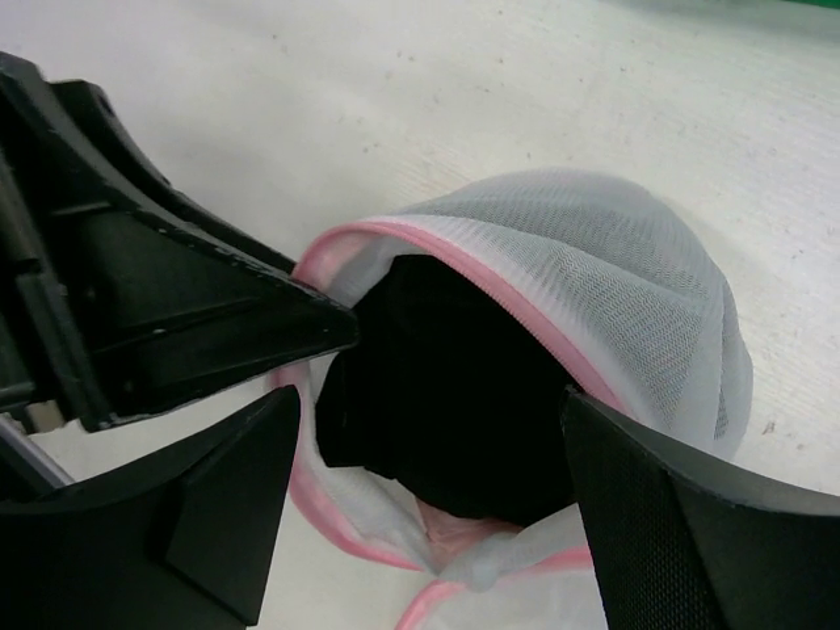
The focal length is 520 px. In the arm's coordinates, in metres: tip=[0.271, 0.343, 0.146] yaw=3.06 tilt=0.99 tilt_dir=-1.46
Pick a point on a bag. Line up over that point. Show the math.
Bag: pixel (601, 302)
Spot straight below the gripper: (499, 378)
Offset right in the image: about 0.049 m
Offset up in the image: about 0.024 m
Image right, in the arm's axes = (cos(yaw), sin(yaw)) = (cos(3.06), sin(3.06)) = (-0.997, 0.082)
Image up, in the arm's axes = (-sin(yaw), cos(yaw)) = (-0.082, -0.997)
Move = offset right * image right + offset up * image up = 0.049 * (-0.997, 0.082) + 0.024 * (-0.082, -0.997) = (-0.051, -0.020) m
Goal = tip + move = (0.271, 0.343) + (-0.051, -0.020) = (0.220, 0.323) m
Distance to move = sqrt((-0.051)^2 + (-0.020)^2) = 0.055 m
Lined up to begin with (within 0.02 m)? 0.055 >= 0.02, so no
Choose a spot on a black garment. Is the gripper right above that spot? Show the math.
Black garment: pixel (427, 427)
Spot straight below the gripper: (499, 378)
Offset right in the image: about -0.017 m
Offset up in the image: about -0.018 m
Image right, in the arm's axes = (cos(yaw), sin(yaw)) = (cos(3.06), sin(3.06)) = (-0.997, 0.082)
Image up, in the arm's axes = (-sin(yaw), cos(yaw)) = (-0.082, -0.997)
Move = offset right * image right + offset up * image up = -0.017 * (-0.997, 0.082) + (-0.018) * (-0.082, -0.997) = (0.018, 0.017) m
Goal = tip + move = (0.271, 0.343) + (0.018, 0.017) = (0.289, 0.360) m
Distance to move = sqrt(0.018^2 + 0.017^2) = 0.025 m
Lined up (within 0.02 m)? 0.025 >= 0.02, so no
